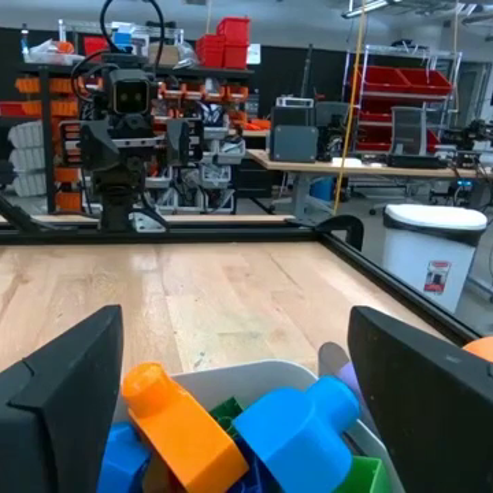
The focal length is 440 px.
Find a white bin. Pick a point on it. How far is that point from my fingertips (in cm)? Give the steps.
Where the fingertips would meet: pixel (239, 324), depth ≈ 10.9 cm
White bin: pixel (433, 232), depth ≈ 198.6 cm
Ahead = object depth − fingertip depth = 198.6 − 10.9 = 187.7 cm
Right of the fingertips ≈ 105.8 cm
Down from the fingertips ≈ -9.7 cm
Distance = √(ahead² + right² + down²) = √(187.7² + 105.8² + (-9.7)²) = 215.7 cm
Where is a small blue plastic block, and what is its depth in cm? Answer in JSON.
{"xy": [291, 426], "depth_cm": 20.2}
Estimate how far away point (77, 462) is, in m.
0.076
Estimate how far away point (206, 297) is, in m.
0.555
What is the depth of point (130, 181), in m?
0.722
